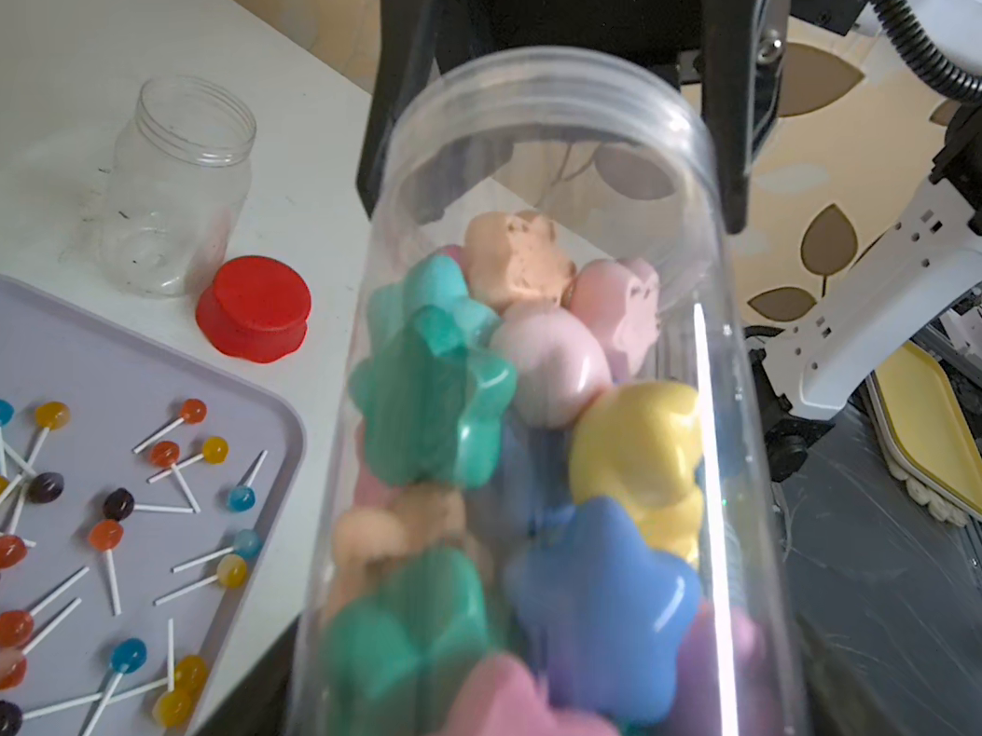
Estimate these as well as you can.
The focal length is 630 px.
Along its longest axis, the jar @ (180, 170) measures 138mm.
